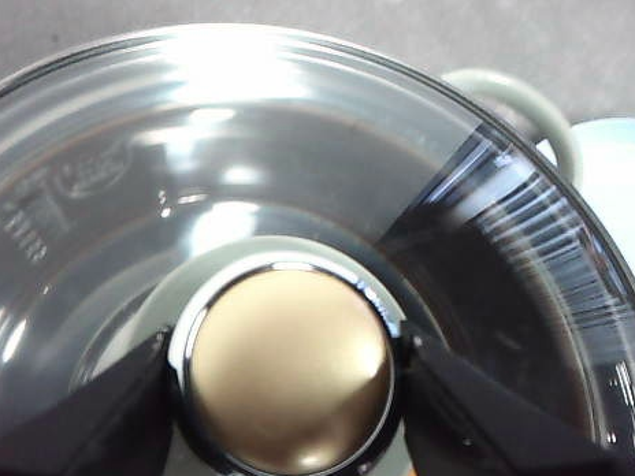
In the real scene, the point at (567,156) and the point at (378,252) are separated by 8.2cm, point to point.
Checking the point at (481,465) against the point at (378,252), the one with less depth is the point at (481,465).
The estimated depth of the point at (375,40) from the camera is 38.9cm.
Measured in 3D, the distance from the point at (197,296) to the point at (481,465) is 5.5cm.
